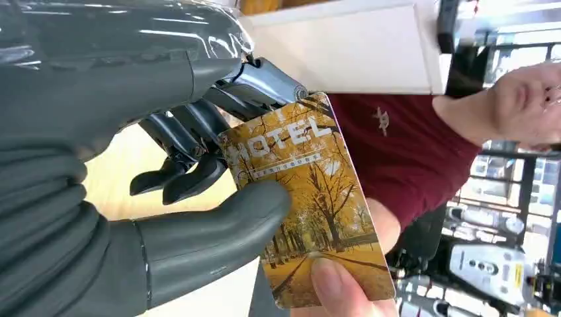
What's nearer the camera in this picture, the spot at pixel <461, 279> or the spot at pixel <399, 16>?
the spot at pixel <399, 16>

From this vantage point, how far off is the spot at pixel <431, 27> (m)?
around 0.229 m

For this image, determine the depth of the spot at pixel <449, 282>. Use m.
around 1.533 m

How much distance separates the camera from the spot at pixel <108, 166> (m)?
around 0.261 m

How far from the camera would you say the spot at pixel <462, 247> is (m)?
around 1.476 m

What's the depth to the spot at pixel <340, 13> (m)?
around 0.251 m

